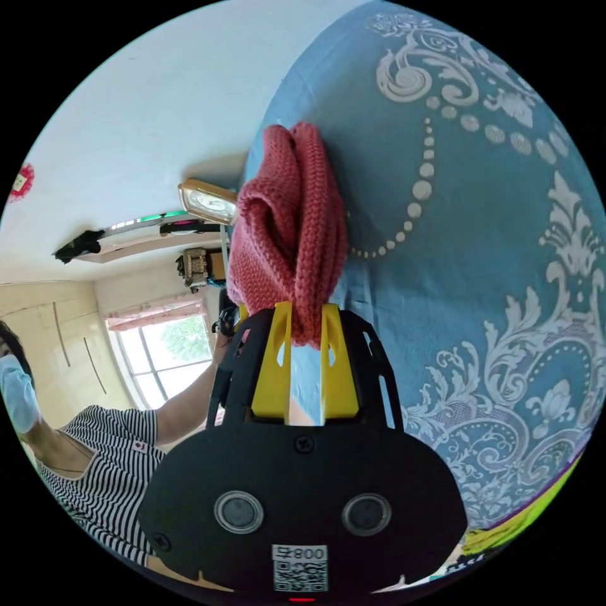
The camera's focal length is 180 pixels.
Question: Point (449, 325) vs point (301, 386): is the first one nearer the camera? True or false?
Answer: true

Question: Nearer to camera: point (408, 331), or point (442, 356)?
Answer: point (442, 356)

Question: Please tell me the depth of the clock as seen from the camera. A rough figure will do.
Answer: 0.92 m

